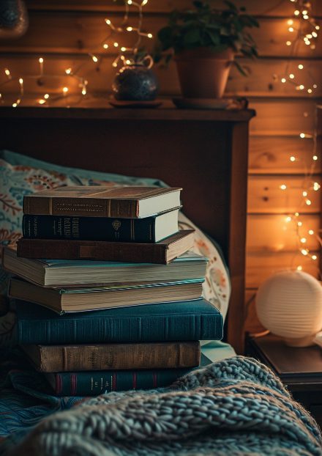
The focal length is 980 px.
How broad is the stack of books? 0.27m
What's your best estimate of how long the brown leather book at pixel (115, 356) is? 0.21m
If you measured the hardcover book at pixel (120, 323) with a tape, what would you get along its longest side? 0.25m
